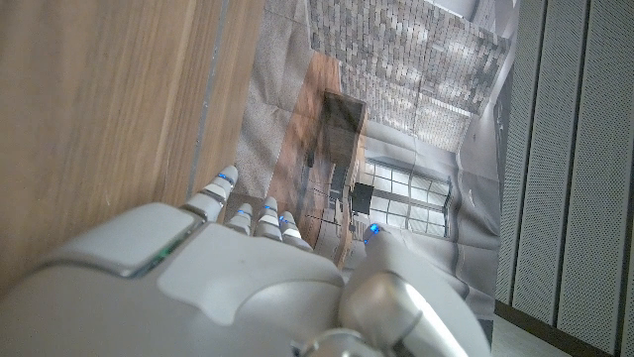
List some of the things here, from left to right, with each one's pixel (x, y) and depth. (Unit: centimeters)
grey perforated panel: [530, 18]; 144.3 cm
grey perforated panel: [547, 179]; 119.8 cm

